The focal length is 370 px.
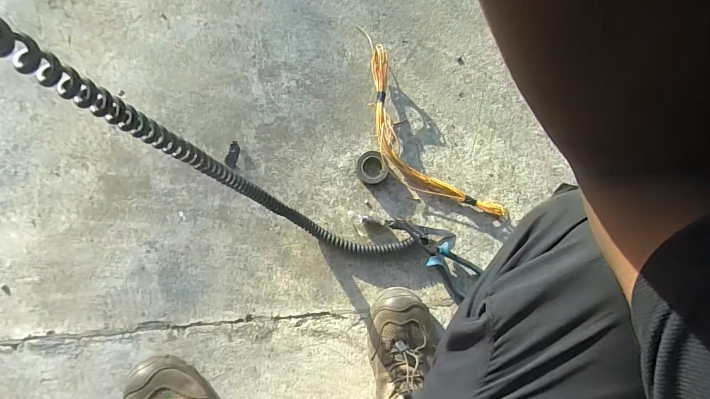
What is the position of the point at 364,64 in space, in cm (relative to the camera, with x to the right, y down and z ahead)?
(1.8, -24.4, 66.3)

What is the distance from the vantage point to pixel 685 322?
120 millimetres

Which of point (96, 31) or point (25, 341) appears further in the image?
point (96, 31)

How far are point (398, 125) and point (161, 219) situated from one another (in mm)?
425

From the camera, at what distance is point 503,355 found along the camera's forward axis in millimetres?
226

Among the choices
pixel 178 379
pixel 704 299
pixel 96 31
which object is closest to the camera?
pixel 704 299

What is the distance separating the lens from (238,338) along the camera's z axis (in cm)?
58.4

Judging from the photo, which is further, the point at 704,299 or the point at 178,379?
the point at 178,379

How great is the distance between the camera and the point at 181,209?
614 millimetres

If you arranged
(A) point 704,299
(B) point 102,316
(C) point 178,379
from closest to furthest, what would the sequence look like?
(A) point 704,299 < (C) point 178,379 < (B) point 102,316

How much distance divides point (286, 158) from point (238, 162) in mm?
79

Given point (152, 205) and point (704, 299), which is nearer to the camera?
point (704, 299)

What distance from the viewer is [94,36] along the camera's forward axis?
25.79 inches

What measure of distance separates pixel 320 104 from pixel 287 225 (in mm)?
219

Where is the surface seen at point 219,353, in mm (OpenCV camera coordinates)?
(-210, 241, 580)

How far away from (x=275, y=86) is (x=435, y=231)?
0.37 metres

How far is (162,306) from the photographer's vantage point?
1.941 feet

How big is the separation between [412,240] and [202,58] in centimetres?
47.8

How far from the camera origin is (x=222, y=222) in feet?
2.00

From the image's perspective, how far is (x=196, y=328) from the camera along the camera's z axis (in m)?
0.59

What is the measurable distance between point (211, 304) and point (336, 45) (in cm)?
49.1

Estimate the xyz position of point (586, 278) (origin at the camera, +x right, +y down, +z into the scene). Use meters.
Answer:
(0.131, 0.045, 0.198)

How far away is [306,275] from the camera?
1.982ft
